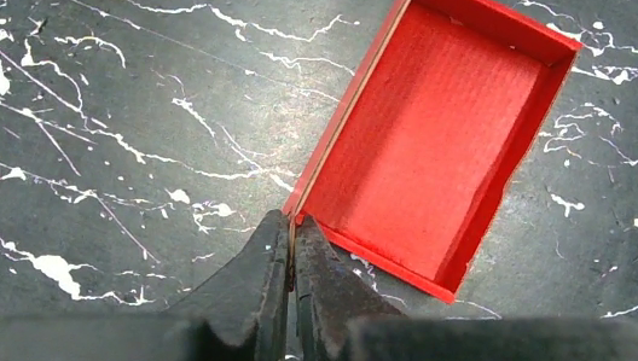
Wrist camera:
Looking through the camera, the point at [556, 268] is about 24.9 cm away.
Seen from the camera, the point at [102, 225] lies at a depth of 24.8 cm.
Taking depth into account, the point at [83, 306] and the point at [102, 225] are 3.9 cm apart.
